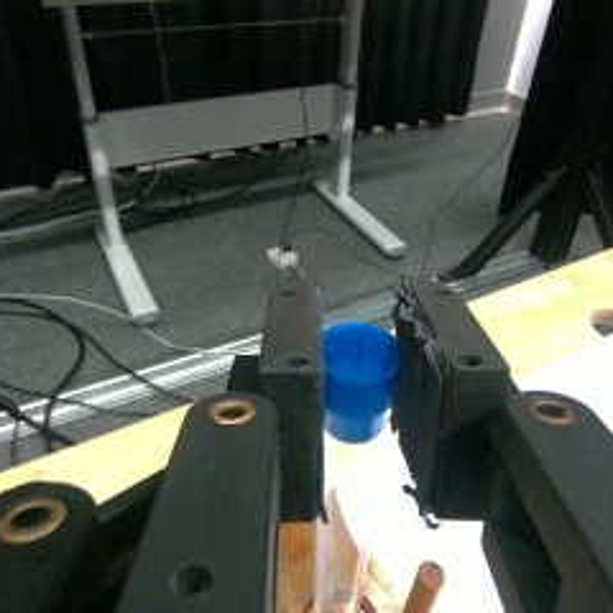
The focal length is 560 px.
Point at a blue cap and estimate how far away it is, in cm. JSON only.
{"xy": [358, 376], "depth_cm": 9.3}
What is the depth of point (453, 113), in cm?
254.6
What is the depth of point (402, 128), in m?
2.487
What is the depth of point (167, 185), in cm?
197.0
